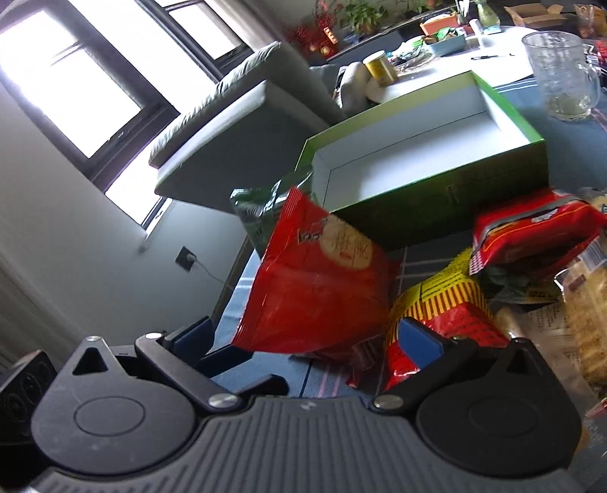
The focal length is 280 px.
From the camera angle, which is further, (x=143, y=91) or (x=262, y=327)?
(x=143, y=91)

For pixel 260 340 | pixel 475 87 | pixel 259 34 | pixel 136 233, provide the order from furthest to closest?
pixel 259 34 > pixel 136 233 > pixel 475 87 > pixel 260 340

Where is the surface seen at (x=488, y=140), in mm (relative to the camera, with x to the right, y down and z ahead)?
(218, -132, 265)

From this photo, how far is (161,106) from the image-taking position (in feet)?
3.961

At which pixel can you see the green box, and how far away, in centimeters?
(417, 152), 33.3 centimeters

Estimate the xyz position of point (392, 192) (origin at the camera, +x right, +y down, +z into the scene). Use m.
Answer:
(0.069, -0.046, 0.212)

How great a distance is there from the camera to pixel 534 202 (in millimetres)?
151

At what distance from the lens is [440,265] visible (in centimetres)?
22.3

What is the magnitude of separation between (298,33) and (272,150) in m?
1.938

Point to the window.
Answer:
[76, 95]

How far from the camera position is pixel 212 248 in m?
1.290

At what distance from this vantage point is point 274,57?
522mm

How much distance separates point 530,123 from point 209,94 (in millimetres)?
690

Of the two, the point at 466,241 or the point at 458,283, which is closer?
the point at 458,283

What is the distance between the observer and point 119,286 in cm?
88.9

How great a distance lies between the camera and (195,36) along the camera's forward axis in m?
1.492

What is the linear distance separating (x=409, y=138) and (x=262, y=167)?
45.3 cm

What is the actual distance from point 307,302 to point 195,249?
1148 mm

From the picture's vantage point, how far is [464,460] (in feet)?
0.108
